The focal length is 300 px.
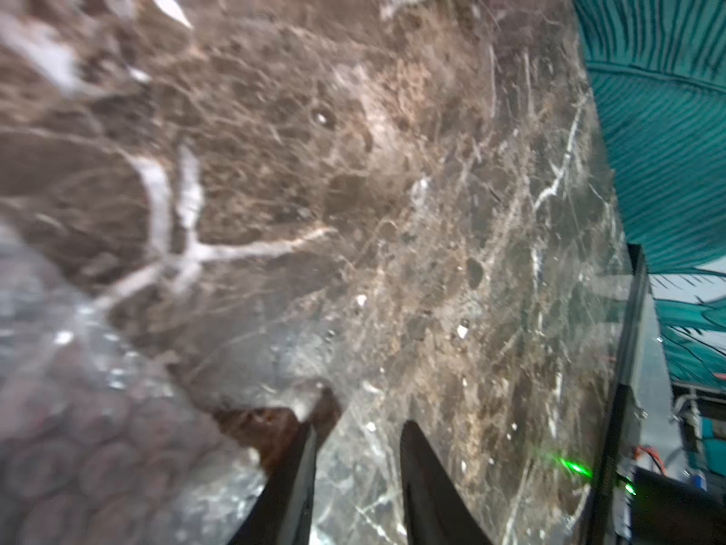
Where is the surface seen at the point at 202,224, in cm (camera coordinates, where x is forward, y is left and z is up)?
(8.0, 4.3, 1.2)

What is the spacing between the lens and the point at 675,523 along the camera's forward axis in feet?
0.778

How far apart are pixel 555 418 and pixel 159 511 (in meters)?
0.241

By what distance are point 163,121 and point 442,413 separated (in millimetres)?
144

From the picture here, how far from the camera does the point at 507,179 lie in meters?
0.188

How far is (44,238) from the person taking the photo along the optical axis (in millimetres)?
61

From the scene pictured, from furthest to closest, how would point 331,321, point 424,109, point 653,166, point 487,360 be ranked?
point 653,166, point 487,360, point 424,109, point 331,321

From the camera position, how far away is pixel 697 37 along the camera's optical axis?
0.277m

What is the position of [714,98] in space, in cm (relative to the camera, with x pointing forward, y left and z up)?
(30.1, -34.2, 15.8)

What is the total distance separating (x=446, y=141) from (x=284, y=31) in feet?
0.284

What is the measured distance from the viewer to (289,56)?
97 millimetres

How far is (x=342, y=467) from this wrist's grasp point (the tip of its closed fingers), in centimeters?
1.7

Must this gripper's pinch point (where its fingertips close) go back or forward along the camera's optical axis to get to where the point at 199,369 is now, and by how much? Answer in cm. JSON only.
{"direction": "back", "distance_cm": 1.8}

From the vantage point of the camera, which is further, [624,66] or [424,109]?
[624,66]

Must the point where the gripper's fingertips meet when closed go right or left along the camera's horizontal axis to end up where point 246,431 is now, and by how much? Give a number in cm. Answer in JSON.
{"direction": "left", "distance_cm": 3.0}

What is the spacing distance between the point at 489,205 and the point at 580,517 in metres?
0.246

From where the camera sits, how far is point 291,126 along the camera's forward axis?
97 mm

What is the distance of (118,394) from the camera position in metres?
0.068

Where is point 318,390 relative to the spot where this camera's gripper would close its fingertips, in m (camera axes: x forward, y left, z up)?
(0.004, 0.012, 0.012)

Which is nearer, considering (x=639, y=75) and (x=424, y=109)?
(x=424, y=109)

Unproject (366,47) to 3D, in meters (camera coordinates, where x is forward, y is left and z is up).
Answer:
(0.118, -0.001, 0.083)

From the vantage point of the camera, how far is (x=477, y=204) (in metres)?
0.166

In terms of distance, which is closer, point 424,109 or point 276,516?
point 276,516

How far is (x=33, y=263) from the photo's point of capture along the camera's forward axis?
2.36 inches

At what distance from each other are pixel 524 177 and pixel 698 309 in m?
0.473

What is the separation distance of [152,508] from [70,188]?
70mm

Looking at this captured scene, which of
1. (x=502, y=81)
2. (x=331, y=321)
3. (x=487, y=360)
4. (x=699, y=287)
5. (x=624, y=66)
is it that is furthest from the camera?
(x=699, y=287)
